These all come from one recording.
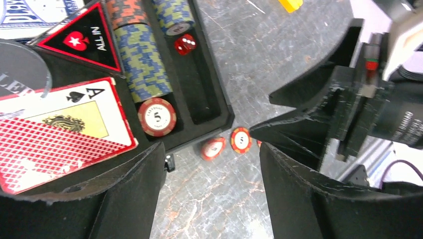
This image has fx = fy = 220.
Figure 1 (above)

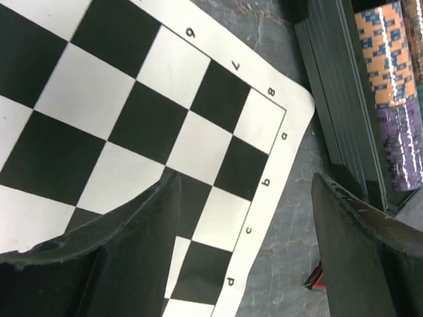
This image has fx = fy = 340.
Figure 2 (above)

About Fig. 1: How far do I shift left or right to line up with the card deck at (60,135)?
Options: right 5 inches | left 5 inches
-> left 5 inches
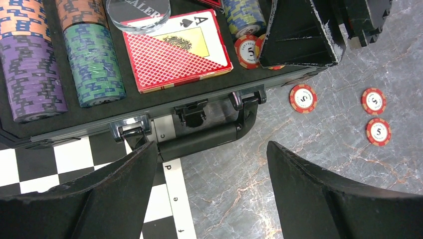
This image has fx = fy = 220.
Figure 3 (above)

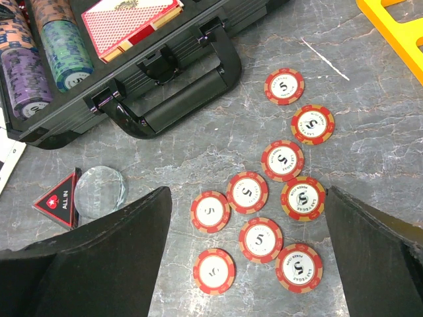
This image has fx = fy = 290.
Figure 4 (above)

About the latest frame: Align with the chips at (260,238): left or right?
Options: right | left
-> right
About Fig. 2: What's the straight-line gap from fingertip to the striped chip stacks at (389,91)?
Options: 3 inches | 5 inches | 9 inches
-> 5 inches
